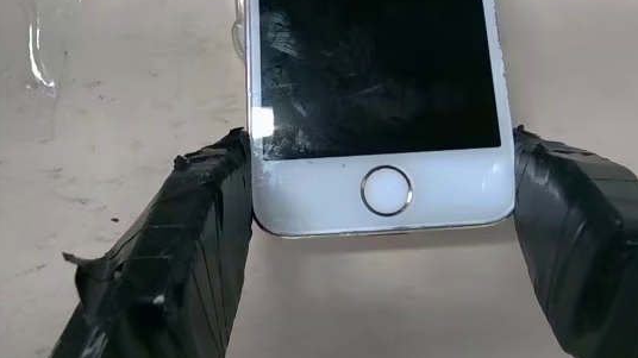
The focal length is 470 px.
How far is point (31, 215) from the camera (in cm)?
11.1
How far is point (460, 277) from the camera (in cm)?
10.7
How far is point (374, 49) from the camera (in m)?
0.101
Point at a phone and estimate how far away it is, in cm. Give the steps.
Location: (380, 119)
Edge pixels: (245, 37), (495, 17)
Size in pixels = √((495 - 245)² + (37 - 17)²) = 251 px
Real size ≈ 5.5 cm
Distance = focal length × real size / size in pixels = 470 × 5.5 / 251 = 10.3 cm
